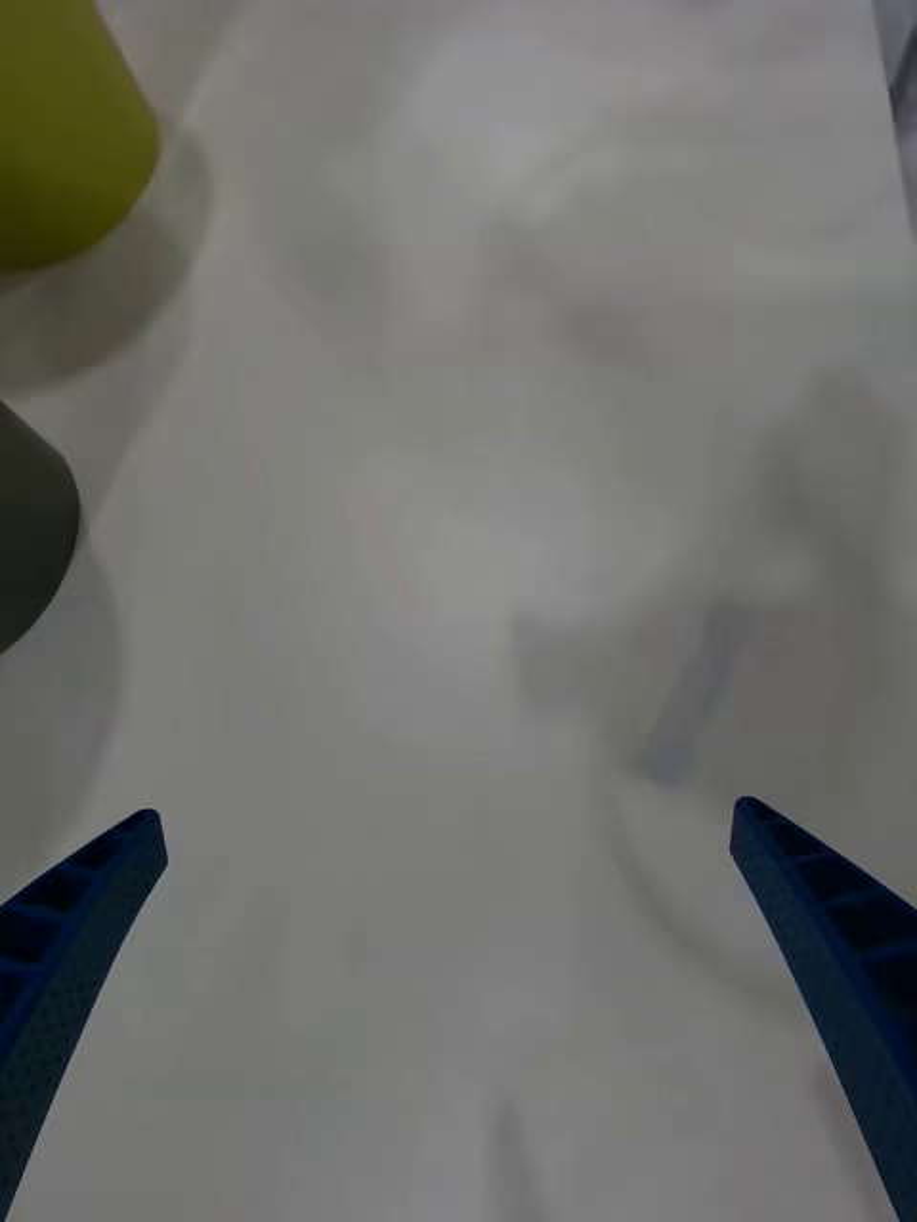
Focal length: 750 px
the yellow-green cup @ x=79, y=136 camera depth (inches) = 17
